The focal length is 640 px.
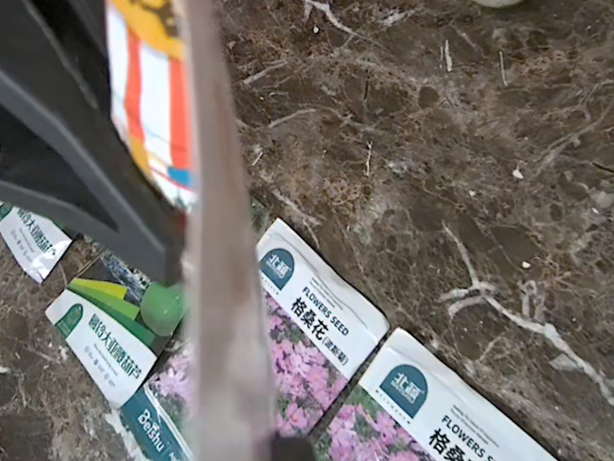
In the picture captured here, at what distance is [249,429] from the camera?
0.269ft

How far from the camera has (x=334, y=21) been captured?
52.9 cm

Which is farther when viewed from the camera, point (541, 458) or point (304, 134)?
point (304, 134)

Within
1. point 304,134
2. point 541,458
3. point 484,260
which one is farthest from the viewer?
point 304,134

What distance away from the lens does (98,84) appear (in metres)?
0.134

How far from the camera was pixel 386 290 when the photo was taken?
0.440 metres

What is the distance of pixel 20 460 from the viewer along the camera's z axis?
504mm

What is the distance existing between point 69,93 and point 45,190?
3.3 centimetres

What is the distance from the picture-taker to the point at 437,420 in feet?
1.295

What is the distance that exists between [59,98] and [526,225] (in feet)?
1.153

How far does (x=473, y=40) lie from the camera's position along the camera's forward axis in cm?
47.5

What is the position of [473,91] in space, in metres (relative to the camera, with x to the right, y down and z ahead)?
(0.119, -0.096, 0.463)

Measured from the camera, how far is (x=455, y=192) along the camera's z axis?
1.460 ft

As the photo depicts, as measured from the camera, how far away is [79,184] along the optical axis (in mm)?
149

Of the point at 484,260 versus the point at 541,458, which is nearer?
the point at 541,458

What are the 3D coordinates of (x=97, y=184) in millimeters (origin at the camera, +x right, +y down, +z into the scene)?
(-43, -9, 129)

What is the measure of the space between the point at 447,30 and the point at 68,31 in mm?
396

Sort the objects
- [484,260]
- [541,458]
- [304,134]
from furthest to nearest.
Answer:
1. [304,134]
2. [484,260]
3. [541,458]

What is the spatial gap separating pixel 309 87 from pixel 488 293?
20.6 centimetres

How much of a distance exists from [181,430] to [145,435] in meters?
0.030

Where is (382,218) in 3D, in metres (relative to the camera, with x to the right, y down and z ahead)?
(0.051, -0.011, 0.458)

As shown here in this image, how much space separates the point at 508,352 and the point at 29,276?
1.303ft
